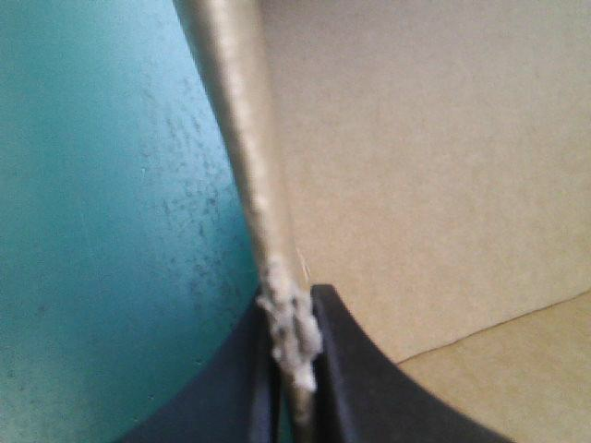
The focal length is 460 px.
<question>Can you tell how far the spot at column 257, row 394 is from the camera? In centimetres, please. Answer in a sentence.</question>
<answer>Measured from the camera, the spot at column 257, row 394 is 7.2 cm away.</answer>
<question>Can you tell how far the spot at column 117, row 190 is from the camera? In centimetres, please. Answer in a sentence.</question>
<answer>Measured from the camera, the spot at column 117, row 190 is 28.7 cm away.</answer>
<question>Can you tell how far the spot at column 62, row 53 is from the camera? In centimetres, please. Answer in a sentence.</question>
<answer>Measured from the camera, the spot at column 62, row 53 is 30.4 cm away.</answer>
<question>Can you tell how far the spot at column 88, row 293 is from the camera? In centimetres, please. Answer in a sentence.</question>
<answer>Measured from the camera, the spot at column 88, row 293 is 26.9 cm away.</answer>
